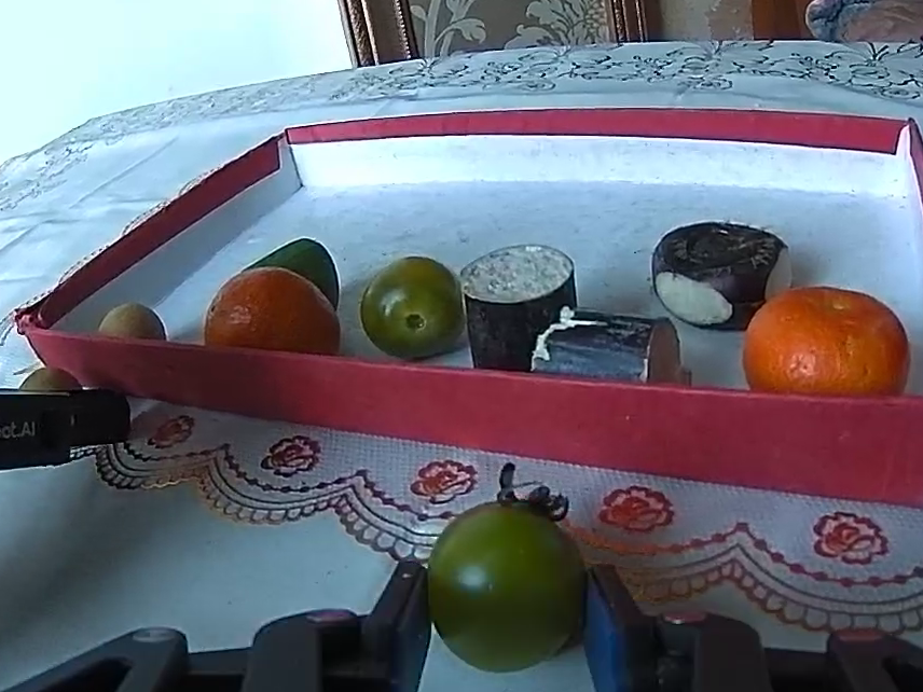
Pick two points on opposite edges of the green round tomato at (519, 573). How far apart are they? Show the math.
True size ≈ 2.9 cm
Edge pixels: (449, 647), (563, 528)
Size in pixels = √((563 − 449)² + (647 − 528)²) = 165 px
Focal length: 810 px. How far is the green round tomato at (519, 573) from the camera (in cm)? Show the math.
Depth = focal length × true size / size in pixels = 810 × 2.9 / 165 = 14.2 cm
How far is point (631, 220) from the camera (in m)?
0.32
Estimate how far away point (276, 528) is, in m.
0.21
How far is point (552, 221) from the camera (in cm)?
33.2
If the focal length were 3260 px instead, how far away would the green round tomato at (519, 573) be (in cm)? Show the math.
Depth = focal length × true size / size in pixels = 3260 × 2.9 / 165 = 57.3 cm
